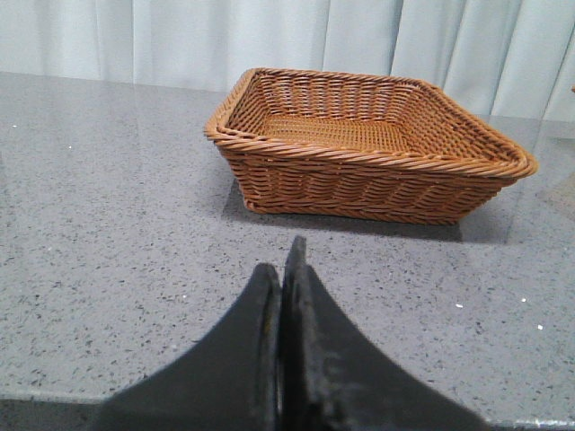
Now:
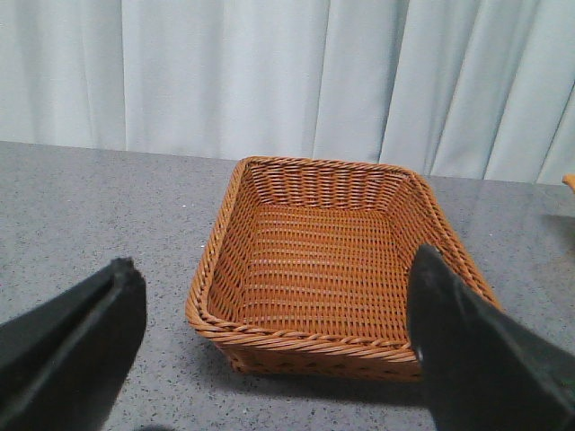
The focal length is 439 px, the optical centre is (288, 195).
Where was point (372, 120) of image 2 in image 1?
[380, 51]
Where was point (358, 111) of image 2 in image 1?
[365, 41]
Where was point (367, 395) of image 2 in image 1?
[385, 230]
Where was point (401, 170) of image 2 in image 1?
[410, 80]
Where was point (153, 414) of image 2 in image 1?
[170, 232]
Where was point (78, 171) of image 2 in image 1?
[86, 92]
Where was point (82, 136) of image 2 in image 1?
[90, 67]
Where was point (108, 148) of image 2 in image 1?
[115, 80]
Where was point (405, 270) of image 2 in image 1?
hidden
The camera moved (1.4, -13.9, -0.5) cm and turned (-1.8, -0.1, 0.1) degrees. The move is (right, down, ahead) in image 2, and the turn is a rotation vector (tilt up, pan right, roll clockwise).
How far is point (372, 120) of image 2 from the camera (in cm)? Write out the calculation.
Same point in image 1: (380, 51)
Lens distortion: small
Without the rotation = (380, 51) rotated by (1.8, 0.1, -0.1) degrees = (382, 35)
Disparity in y = 35 - 120 = -85 px
Pixels from centre = 35 - 195 = -160 px
Depth = (focal length * move down - pixels from centre * move ahead) / disparity = (439 * (-13.9) - (-160) * (-0.5)) / (-85) = (-6102.1 - 80) / (-85) = -6182.1 / (-85) = 72.7 cm
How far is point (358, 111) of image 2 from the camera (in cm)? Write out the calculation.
Same point in image 1: (365, 41)
Lens distortion: small
Without the rotation = (365, 41) rotated by (1.8, 0.1, -0.1) degrees = (366, 25)
Disparity in y = 25 - 111 = -86 px
Pixels from centre = 25 - 195 = -170 px
Depth = (focal length * move down - pixels from centre * move ahead) / disparity = (439 * (-13.9) - (-170) * (-0.5)) / (-86) = (-6102.1 - 85) / (-86) = -6187.1 / (-86) = 71.9 cm
